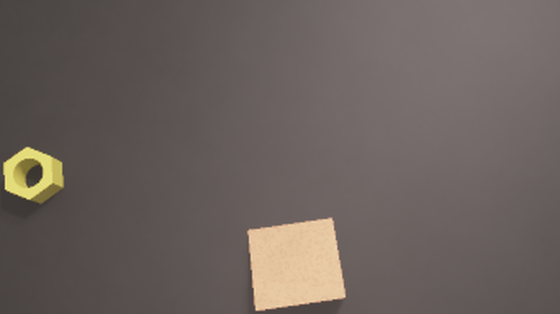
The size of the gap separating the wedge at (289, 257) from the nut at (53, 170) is 13.4 centimeters.
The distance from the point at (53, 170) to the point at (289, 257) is 17.1 centimeters.
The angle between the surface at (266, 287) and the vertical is 74°.
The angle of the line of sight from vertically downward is 15°.
